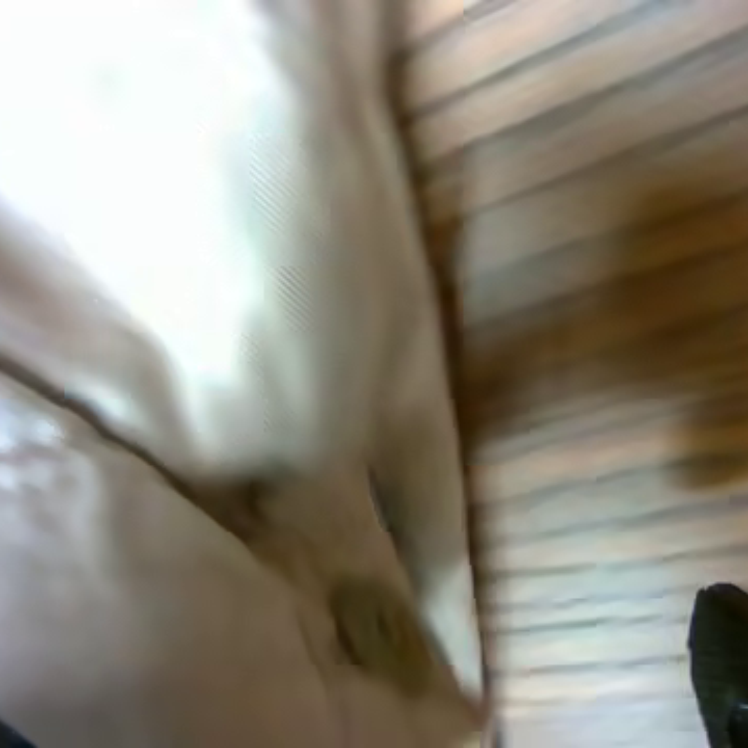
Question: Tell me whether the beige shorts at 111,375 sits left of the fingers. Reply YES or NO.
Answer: YES

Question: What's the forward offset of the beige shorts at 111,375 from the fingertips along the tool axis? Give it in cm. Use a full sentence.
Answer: The remaining forward travel before the fingers are even with the beige shorts at 111,375 is 3.8 cm.

